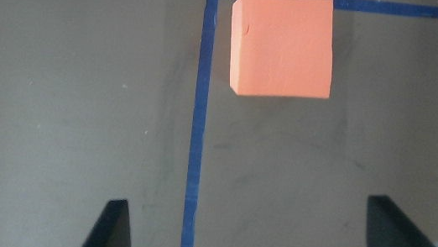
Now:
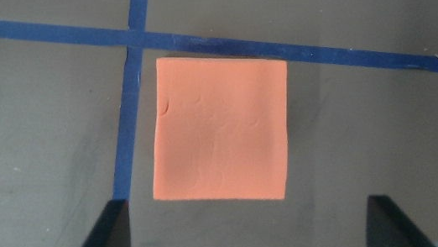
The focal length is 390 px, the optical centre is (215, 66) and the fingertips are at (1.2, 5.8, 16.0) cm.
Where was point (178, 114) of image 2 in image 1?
[255, 35]
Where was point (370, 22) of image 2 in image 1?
out of view
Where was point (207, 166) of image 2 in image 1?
[275, 72]
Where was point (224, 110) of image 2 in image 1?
[288, 33]
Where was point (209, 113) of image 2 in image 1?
[277, 34]
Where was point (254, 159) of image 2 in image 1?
[308, 68]
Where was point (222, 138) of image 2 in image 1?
[286, 52]
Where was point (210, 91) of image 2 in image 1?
[278, 18]
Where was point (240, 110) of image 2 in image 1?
[299, 33]
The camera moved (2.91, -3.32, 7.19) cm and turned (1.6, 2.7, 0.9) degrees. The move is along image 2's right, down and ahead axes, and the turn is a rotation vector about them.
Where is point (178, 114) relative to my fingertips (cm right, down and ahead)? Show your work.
In image 1: (255, 35)
Lens distortion: small
Corrected for the turn = (255, 35) rotated by (-1.6, -2.7, -0.9) degrees = (236, 46)
Shift in y = 46 - 114 = -68 px
Pixels from centre = 46 - 66 = -20 px
Depth = (focal length * move down - pixels from centre * move ahead) / shift = (390 * (-3.32) - (-20) * 7.19) / (-68) = (-1294.8 - (-143.8)) / (-68) = -1151 / (-68) = 16.9 cm
Right of the camera = (x - centre x) * depth / focal length = (178 - 215) * 16.9 / 390 = -1.6 cm
Down from the camera = (y - centre y) * depth / focal length = (114 - 66) * 16.9 / 390 = 2.1 cm
From the fingertips = (right, down, depth) - fingertips = (-1.6, 2.1, 16.9) - (1.2, 5.8, 16.0) = (-2.8, -3.7, 0.9) cm
Is that point where the fingertips would close? no
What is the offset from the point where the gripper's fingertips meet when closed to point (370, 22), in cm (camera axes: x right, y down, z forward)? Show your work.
In image 1: out of view, so can't triangulate
Estimated depth ≈ 23.2 cm
Right of the camera = (x - centre x) * depth / focal length = (370 - 215) * 23.2 / 390 = 9.2 cm
Down from the camera = (y - centre y) * depth / focal length = (22 - 66) * 23.2 / 390 = -2.6 cm
From the fingertips = (right, down, depth) - fingertips = (9.2, -2.6, 23.2) - (1.2, 5.8, 16.0) = (8.0, -8.4, 7.2) cm
Is that point where the fingertips would close? no
